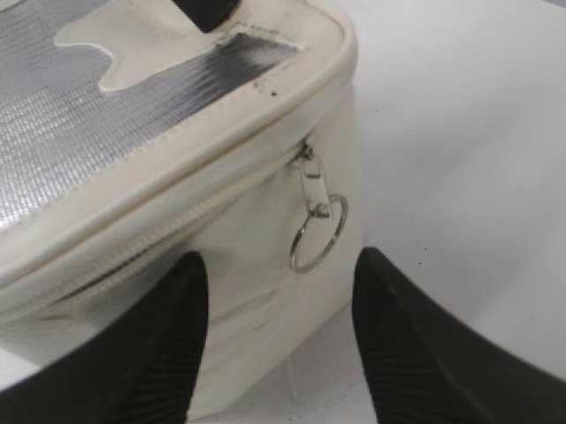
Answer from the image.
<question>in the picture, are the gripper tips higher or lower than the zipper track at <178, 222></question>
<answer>lower</answer>
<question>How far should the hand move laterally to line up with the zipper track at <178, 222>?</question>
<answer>left: 1.0 inches</answer>
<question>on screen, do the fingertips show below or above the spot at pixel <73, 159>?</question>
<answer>below</answer>
